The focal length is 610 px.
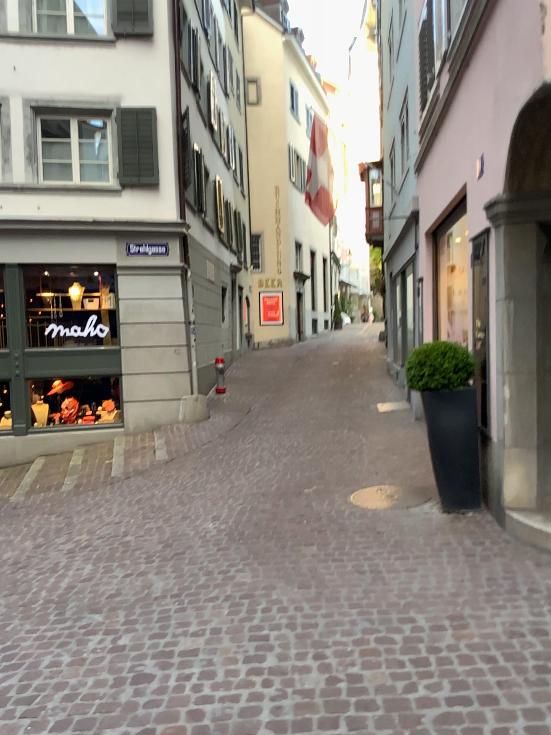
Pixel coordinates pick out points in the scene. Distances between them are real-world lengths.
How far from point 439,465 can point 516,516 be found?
77 cm

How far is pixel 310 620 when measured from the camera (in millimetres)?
3041

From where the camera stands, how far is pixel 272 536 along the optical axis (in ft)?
14.5

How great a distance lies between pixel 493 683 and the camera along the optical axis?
235 cm

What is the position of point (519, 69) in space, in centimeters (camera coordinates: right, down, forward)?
(187, -222, 464)

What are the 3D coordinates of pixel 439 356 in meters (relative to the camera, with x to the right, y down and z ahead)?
(1.32, -0.03, 4.86)

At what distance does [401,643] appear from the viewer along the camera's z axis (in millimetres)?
2730

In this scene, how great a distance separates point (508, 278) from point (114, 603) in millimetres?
3302

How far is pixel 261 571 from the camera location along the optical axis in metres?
3.77

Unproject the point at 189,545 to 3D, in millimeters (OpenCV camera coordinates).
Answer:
(-618, 1354, 4422)

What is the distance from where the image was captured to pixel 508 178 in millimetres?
4129

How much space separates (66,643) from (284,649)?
1.16 m

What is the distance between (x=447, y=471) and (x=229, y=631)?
2.40 m

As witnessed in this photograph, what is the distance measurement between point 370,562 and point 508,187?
2661 mm

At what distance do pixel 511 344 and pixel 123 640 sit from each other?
309cm

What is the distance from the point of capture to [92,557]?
441cm

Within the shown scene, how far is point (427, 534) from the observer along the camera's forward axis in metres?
4.18

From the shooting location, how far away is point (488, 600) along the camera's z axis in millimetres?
3096
